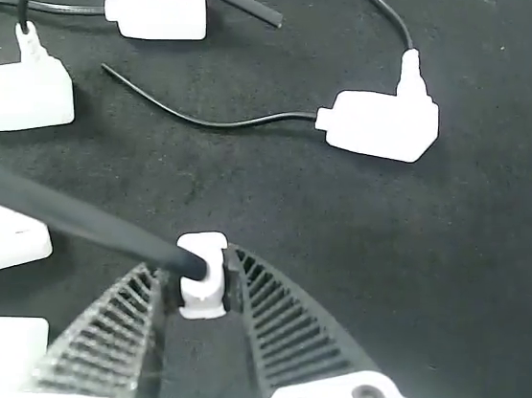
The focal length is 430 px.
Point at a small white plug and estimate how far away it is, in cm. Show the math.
Pixel: (153, 9)
Opposite edges: (104, 9), (205, 9)
Size in pixels = 205 − 104 = 101 px
Real size ≈ 5.7 cm
Distance from the camera = focal length × real size / size in pixels = 430 × 5.7 / 101 = 24.3 cm
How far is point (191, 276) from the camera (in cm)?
11.5
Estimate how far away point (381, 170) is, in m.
0.229
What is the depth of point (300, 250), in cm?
21.5
